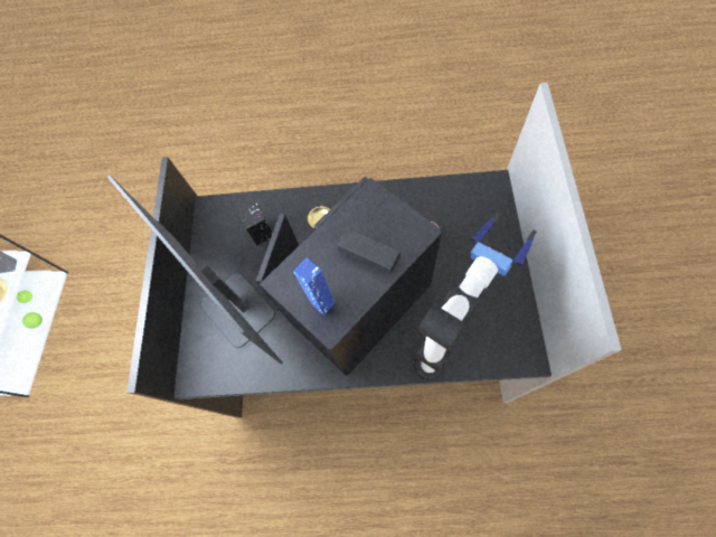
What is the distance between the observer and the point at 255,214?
1.465 meters

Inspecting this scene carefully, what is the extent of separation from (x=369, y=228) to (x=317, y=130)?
1620 mm

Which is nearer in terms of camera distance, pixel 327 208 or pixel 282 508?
pixel 327 208

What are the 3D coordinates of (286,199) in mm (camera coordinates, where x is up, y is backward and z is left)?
(250, -1627, 258)

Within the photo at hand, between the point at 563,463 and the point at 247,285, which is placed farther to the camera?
the point at 563,463

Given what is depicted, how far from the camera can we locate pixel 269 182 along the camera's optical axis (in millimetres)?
2460

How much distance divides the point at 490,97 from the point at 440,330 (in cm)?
210.6

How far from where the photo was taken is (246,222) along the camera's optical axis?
1.457 m

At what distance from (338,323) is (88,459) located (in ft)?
5.369

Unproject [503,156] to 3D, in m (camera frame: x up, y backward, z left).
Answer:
(0.604, -2.407, -0.784)

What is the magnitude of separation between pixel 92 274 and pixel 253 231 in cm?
135.0

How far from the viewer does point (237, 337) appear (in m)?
1.432

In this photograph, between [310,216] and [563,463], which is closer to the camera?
[310,216]

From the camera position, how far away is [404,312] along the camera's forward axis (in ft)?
4.636

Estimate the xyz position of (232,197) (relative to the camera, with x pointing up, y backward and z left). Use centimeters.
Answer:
(26.1, -164.9, 46.3)

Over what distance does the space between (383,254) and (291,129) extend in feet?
5.804

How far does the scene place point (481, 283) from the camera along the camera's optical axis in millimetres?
1102

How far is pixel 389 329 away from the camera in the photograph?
4.615 feet

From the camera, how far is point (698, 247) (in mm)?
2126

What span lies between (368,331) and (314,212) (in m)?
0.566

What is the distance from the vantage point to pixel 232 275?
59.70 inches
